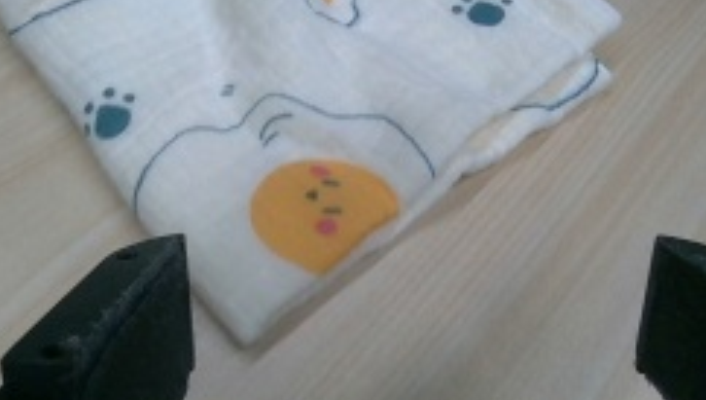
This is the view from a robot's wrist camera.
From where the picture was taken, the cloth @ 310,71 is about 17.9 cm away.
Point 652,162 sits 18.8 cm from the camera.
In this image, the depth of point 7,308 is roughly 15.3 cm.
For point 584,325 versus point 77,36, the deeper object is point 77,36.
